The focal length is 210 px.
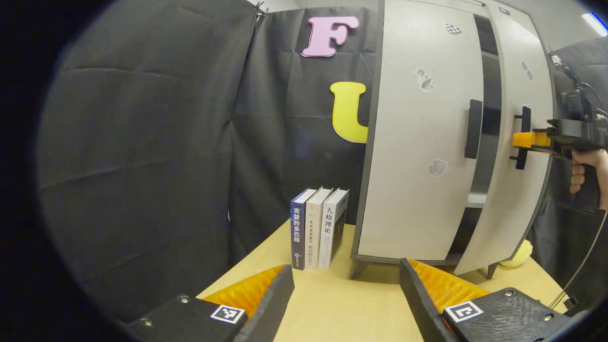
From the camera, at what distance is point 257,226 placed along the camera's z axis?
3.866 feet

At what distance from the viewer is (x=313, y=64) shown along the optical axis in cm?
93.2

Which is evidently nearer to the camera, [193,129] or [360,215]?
[360,215]

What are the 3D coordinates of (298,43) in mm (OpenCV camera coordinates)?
(-68, -771, 933)

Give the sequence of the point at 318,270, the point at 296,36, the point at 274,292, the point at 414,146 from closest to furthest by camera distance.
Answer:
the point at 274,292 → the point at 414,146 → the point at 318,270 → the point at 296,36

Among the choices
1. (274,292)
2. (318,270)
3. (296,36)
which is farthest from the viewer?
(296,36)

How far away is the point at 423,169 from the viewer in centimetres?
44.0

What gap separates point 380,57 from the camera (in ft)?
1.351

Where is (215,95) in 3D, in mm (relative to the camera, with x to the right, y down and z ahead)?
(-444, -400, 884)

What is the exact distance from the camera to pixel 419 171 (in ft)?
1.460

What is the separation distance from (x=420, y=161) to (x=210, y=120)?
2.928 ft

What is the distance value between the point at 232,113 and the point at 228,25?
56.5cm

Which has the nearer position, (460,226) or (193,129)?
(460,226)

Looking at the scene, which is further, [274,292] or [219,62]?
[219,62]

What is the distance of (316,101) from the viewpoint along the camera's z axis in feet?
3.152

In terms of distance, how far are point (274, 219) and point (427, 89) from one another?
1033mm

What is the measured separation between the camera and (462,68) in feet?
1.111

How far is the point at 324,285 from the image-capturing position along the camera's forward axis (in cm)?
58.2

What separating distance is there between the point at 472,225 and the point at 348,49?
103.5 centimetres

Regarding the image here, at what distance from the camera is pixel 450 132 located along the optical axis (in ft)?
1.291

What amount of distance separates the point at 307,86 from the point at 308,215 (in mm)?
713

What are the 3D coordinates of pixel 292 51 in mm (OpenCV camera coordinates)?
(-90, -706, 934)

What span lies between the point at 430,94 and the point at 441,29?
0.751 feet
